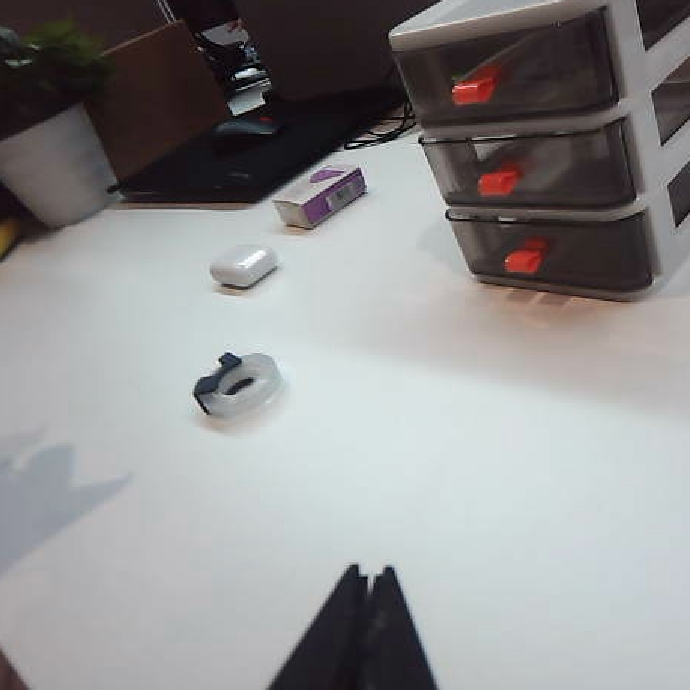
The drawer at pixel (x=553, y=68) lies ahead of the gripper tips, along the gripper axis, by 27.2 centimetres.
In the wrist camera view, aligning the jaws with the drawer at pixel (x=553, y=68) takes a move of 5.7 centimetres to the right and 1.9 centimetres up.
